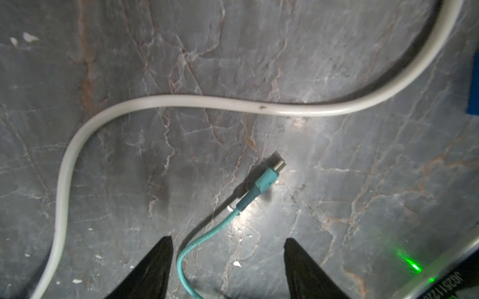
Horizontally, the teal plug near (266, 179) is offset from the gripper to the right.
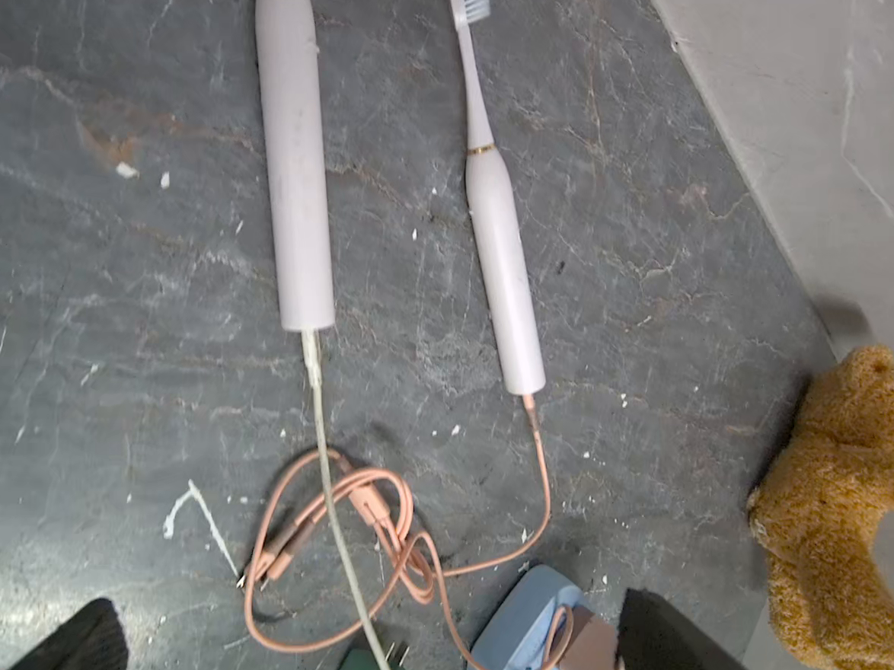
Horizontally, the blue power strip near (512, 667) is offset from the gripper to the right.
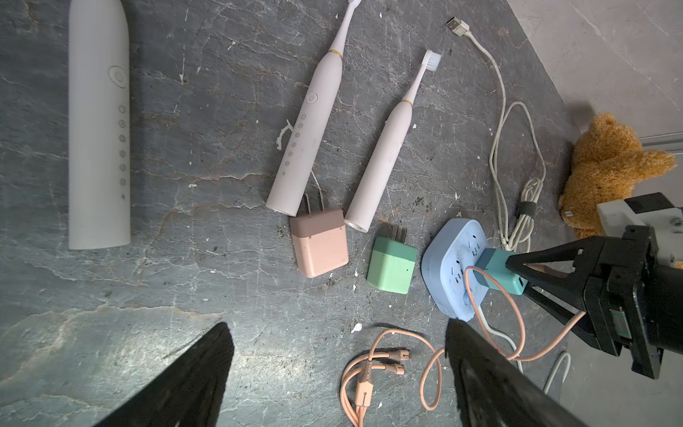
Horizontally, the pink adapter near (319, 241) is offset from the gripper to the left.
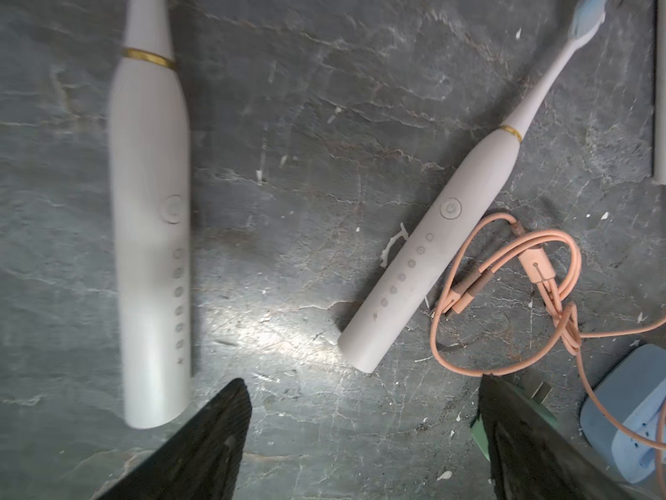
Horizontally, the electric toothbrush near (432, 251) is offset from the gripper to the right.
